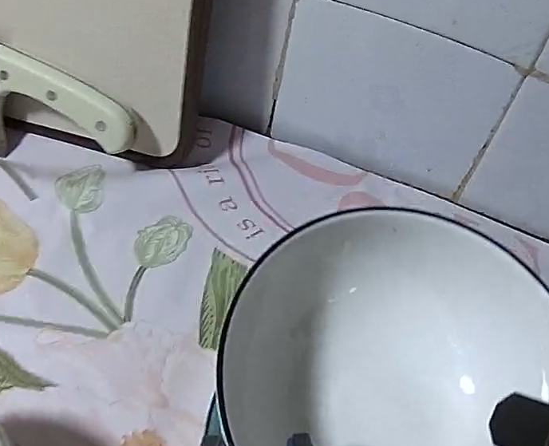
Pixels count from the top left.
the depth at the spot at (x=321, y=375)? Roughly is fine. The depth is 18 centimeters.
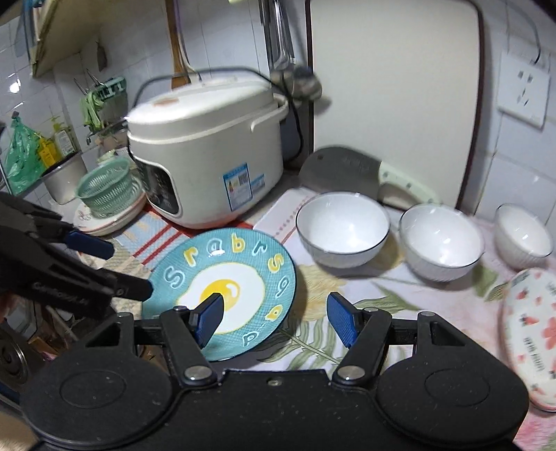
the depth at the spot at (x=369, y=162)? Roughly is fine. The depth is 38 centimeters.
